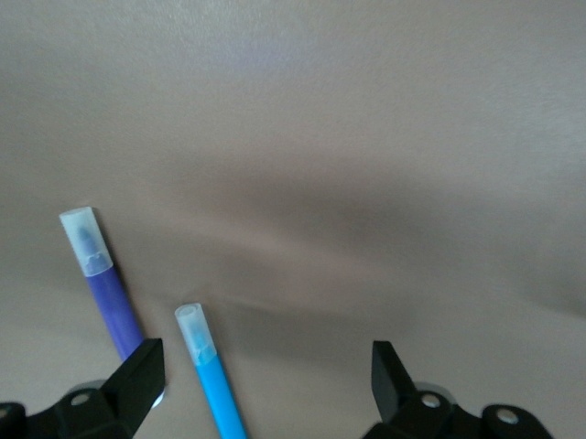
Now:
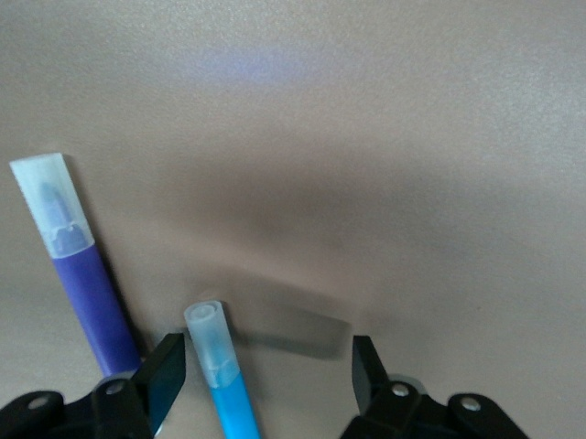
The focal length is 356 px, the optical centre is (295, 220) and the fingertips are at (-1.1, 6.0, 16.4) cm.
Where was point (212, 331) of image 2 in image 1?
[194, 324]
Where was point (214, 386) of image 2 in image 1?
[197, 363]
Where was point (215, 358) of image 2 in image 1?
[197, 343]
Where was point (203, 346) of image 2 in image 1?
[188, 334]
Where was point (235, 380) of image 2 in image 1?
[213, 358]
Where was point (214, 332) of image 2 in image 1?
[196, 325]
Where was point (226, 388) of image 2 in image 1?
[206, 364]
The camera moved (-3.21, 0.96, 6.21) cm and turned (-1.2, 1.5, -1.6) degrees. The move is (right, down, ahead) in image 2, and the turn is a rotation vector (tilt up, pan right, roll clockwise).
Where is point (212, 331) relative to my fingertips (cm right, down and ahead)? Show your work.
In image 1: (194, 324)
Lens distortion: small
With the camera's turn undone = (194, 324) rotated by (1.2, -1.5, 1.6) degrees = (182, 314)
Shift in x = 182 - 212 = -30 px
Pixels from centre = 182 - 295 = -113 px
Depth = (focal length * move right - pixels from centre * move ahead) / shift = (356 * (-3.21) - (-113) * 6.21) / (-30) = (-1142.76 - (-701.73)) / (-30) = -441.03 / (-30) = 14.7 cm
Right of the camera = (x - centre x) * depth / focal length = (212 - 295) * 14.7 / 356 = -3.4 cm
Down from the camera = (y - centre y) * depth / focal length = (331 - 220) * 14.7 / 356 = 4.6 cm
Offset = (right, down, depth) - fingertips = (-3.4, 4.6, 14.7) - (-1.1, 6.0, 16.4) = (-2.3, -1.4, -1.7) cm
Between the fingers? maybe
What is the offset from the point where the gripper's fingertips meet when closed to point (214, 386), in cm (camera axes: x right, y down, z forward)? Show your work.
In image 1: (197, 363)
Lens distortion: small
With the camera's turn undone = (197, 363) rotated by (1.2, -1.5, 1.6) degrees = (184, 353)
Shift in y = 353 - 386 = -33 px
Pixels from centre = 353 - 220 = 133 px
Depth = (focal length * move down - pixels from centre * move ahead) / shift = (356 * 0.96 - 133 * 6.21) / (-33) = (341.76 - 825.93) / (-33) = -484.17 / (-33) = 14.7 cm
Right of the camera = (x - centre x) * depth / focal length = (214 - 295) * 14.7 / 356 = -3.3 cm
Down from the camera = (y - centre y) * depth / focal length = (386 - 220) * 14.7 / 356 = 6.9 cm
Offset = (right, down, depth) - fingertips = (-3.3, 6.9, 14.7) - (-1.1, 6.0, 16.4) = (-2.2, 0.9, -1.7) cm
Between the fingers? maybe
